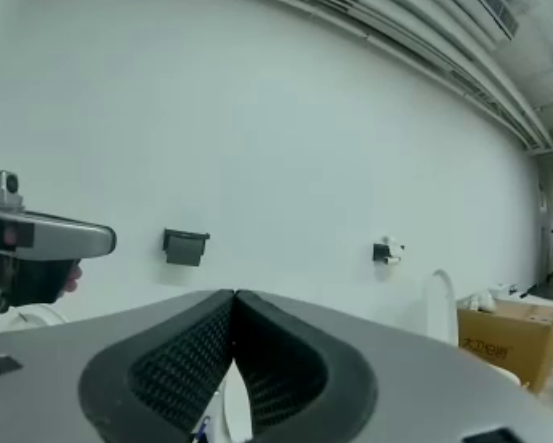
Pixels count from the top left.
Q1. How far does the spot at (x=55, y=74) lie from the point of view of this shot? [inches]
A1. approx. 27.3 inches

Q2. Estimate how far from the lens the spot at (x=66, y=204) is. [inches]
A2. approx. 30.5 inches

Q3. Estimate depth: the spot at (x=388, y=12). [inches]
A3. approx. 46.5 inches

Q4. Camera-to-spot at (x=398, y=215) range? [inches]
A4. approx. 61.8 inches

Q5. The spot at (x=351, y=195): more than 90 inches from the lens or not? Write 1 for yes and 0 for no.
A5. 0

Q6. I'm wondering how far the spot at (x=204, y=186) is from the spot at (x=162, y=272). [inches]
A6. approx. 16.3 inches

